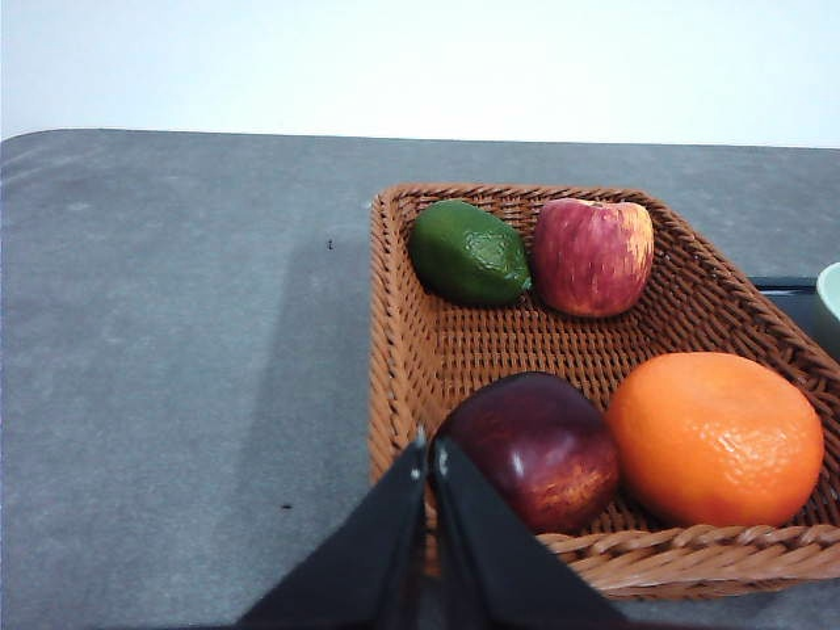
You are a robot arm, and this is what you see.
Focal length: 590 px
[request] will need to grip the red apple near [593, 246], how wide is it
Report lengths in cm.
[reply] 6.8 cm
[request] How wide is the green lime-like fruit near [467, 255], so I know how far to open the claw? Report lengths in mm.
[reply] 82 mm
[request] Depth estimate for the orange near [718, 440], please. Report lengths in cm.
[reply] 20.8 cm
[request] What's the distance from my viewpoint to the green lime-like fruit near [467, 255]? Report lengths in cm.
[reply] 35.0 cm
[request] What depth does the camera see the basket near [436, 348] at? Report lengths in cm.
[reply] 33.7 cm
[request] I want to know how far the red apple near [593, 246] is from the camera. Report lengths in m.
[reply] 0.331 m
